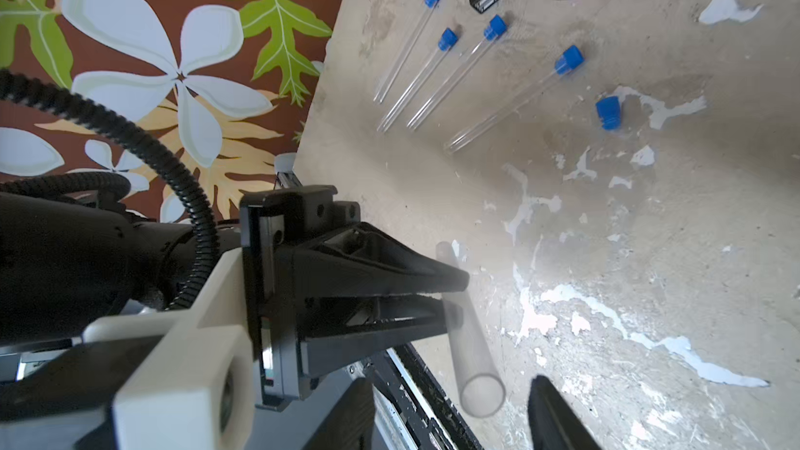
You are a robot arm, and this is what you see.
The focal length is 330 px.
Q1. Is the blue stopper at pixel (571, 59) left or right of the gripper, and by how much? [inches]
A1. Probably 3.9 in to the right.

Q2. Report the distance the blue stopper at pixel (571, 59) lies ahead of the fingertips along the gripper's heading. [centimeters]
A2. About 22.9 cm along the axis.

